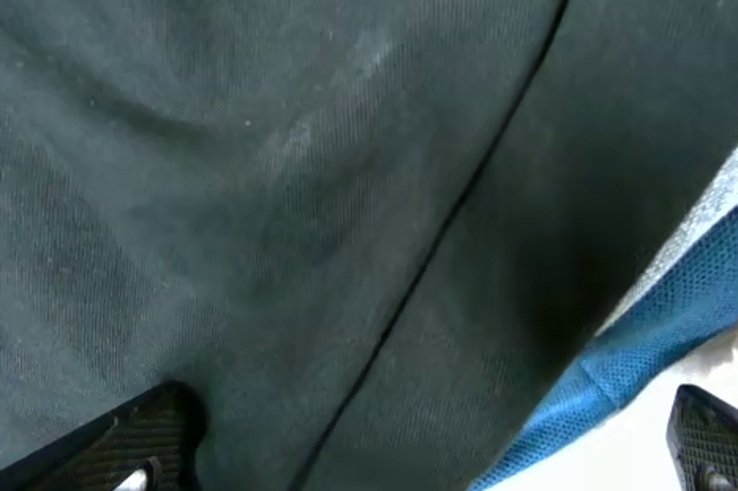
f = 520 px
> How far the fingers are from the black cloth at (321, 166)? I need it in mm.
50
